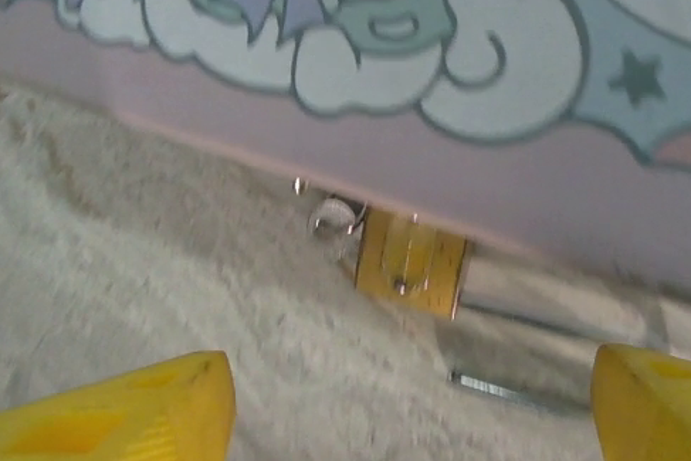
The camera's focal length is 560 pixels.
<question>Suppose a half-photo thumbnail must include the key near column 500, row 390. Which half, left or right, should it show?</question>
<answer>right</answer>
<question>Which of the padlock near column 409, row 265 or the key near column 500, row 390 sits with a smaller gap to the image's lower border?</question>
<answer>the key</answer>
